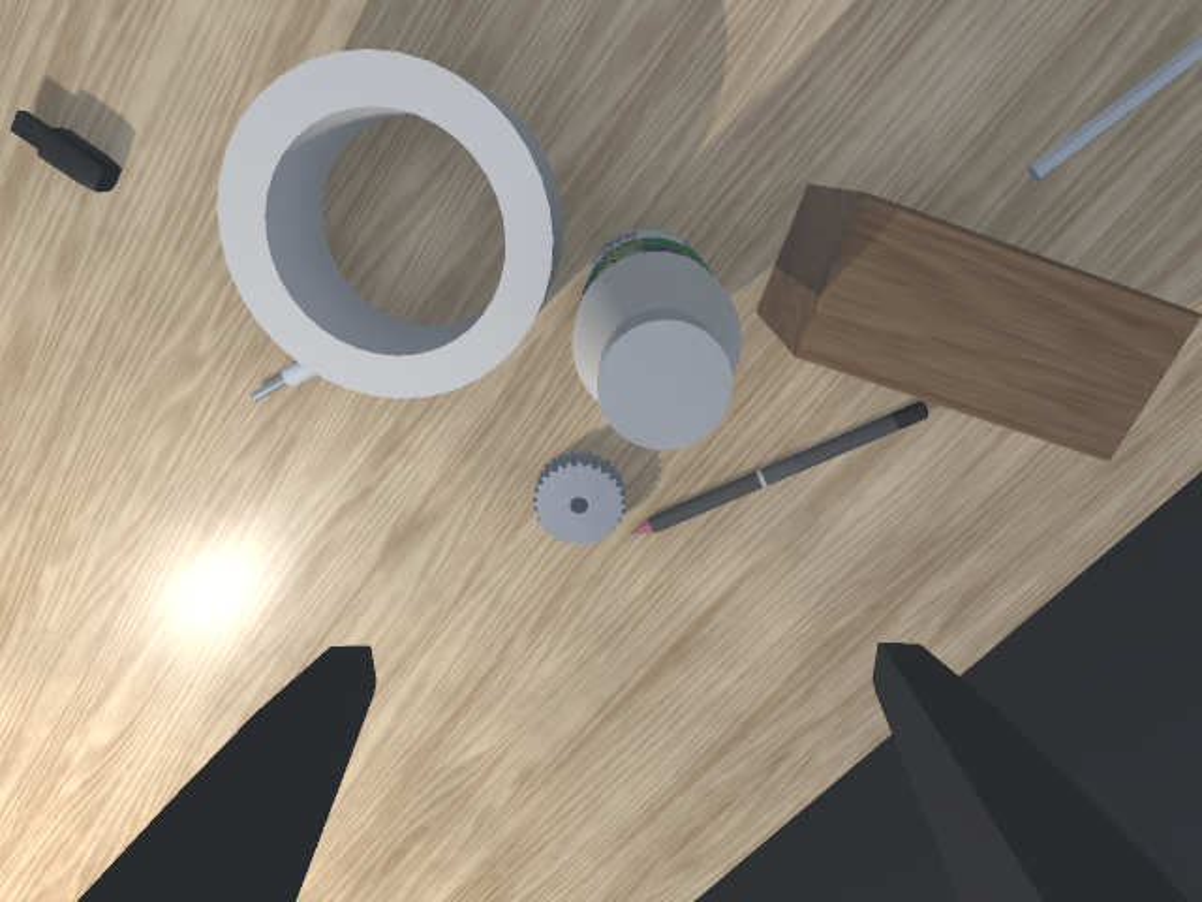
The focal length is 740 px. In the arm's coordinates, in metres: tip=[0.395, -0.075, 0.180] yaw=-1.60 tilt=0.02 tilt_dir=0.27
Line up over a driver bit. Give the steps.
Driver bit: at (1118, 109)
Spot straight below the gripper: (621, 357)
Error right in the image ≈ 0.171 m
Error up in the image ≈ 0.087 m
Image right, in the arm's axes = (cos(yaw), sin(yaw)) = (cos(-1.60), sin(-1.60)) = (-0.029, -1.000)
Image up, in the arm's axes = (-sin(yaw), cos(yaw)) = (1.000, -0.029)
Move = error right × image right + error up × image up = 0.171 × (-0.029, -1.000) + 0.087 × (1.000, -0.029) = (0.082, -0.174) m
Goal = tip + move = (0.395, -0.075) + (0.082, -0.174) = (0.477, -0.249) m
Length of the move = √(0.082² + (-0.174)²) = 0.192 m
Lined up already (within 0.02 m)? 0.192 ≥ 0.02, so no
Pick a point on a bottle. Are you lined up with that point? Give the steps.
Bottle: at (660, 348)
Spot straight below the gripper: (621, 357)
Error right in the image ≈ 0.009 m
Error up in the image ≈ 0.036 m
Image right, in the arm's axes = (cos(yaw), sin(yaw)) = (cos(-1.60), sin(-1.60)) = (-0.029, -1.000)
Image up, in the arm's axes = (-sin(yaw), cos(yaw)) = (1.000, -0.029)
Move = error right × image right + error up × image up = 0.009 × (-0.029, -1.000) + 0.036 × (1.000, -0.029) = (0.036, -0.010) m
Goal = tip + move = (0.395, -0.075) + (0.036, -0.010) = (0.431, -0.085) m
Length of the move = √(0.036² + (-0.010)²) = 0.037 m
Lined up (within 0.02 m)? 0.037 ≥ 0.02, so no
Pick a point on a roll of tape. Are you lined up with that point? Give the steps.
Roll of tape: at (297, 250)
Spot straight below the gripper: (621, 357)
Error right in the image ≈ -0.111 m
Error up in the image ≈ 0.046 m
Image right, in the arm's axes = (cos(yaw), sin(yaw)) = (cos(-1.60), sin(-1.60)) = (-0.029, -1.000)
Image up, in the arm's axes = (-sin(yaw), cos(yaw)) = (1.000, -0.029)
Move = error right × image right + error up × image up = -0.111 × (-0.029, -1.000) + 0.046 × (1.000, -0.029) = (0.049, 0.110) m
Goal = tip + move = (0.395, -0.075) + (0.049, 0.110) = (0.444, 0.035) m
Length of the move = √(0.049² + 0.110²) = 0.120 m
Lined up (within 0.02 m)? 0.120 ≥ 0.02, so no
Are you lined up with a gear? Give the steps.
Gear: at (573, 510)
Spot straight below the gripper: (621, 357)
Error right in the image ≈ -0.020 m
Error up in the image ≈ -0.062 m
Image right, in the arm's axes = (cos(yaw), sin(yaw)) = (cos(-1.60), sin(-1.60)) = (-0.029, -1.000)
Image up, in the arm's axes = (-sin(yaw), cos(yaw)) = (1.000, -0.029)
Move = error right × image right + error up × image up = -0.020 × (-0.029, -1.000) + (-0.062) × (1.000, -0.029) = (-0.061, 0.022) m
Goal = tip + move = (0.395, -0.075) + (-0.061, 0.022) = (0.334, -0.053) m
Length of the move = √((-0.061)² + 0.022²) = 0.065 m
Lined up (within 0.02 m)? 0.065 ≥ 0.02, so no
